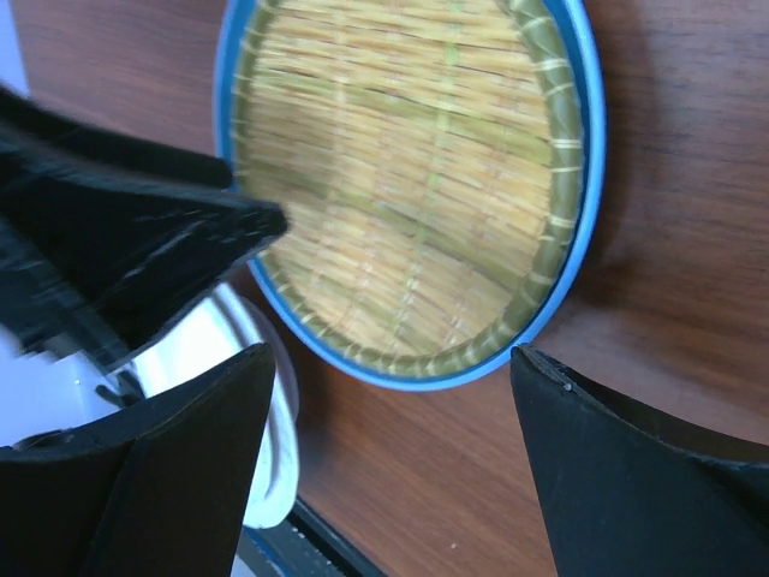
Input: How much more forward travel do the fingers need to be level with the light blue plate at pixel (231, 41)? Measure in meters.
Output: 0.149 m
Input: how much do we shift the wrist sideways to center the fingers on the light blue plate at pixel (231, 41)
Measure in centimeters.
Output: Left by 7.5 cm
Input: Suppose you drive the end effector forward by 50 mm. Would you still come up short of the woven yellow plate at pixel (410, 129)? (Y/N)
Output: Y
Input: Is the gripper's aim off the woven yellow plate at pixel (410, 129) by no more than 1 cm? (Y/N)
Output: N
